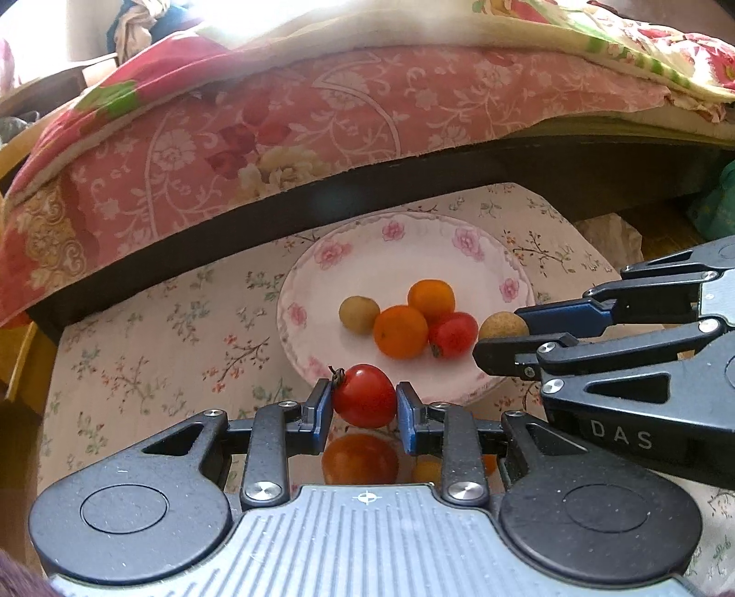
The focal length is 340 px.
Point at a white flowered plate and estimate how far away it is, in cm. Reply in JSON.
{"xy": [464, 244], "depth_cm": 27.9}
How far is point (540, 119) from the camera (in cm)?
32.2
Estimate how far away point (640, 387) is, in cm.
6.7
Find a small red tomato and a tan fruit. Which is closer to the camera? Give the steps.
Small red tomato: pixel (364, 394), depth ≈ 14.3 cm
Tan fruit: pixel (359, 313), depth ≈ 23.8 cm
Comparison: 14.3 < 23.8
Closer to the camera: small red tomato
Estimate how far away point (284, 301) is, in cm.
24.6
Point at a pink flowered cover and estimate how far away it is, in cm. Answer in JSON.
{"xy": [276, 138], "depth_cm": 27.5}
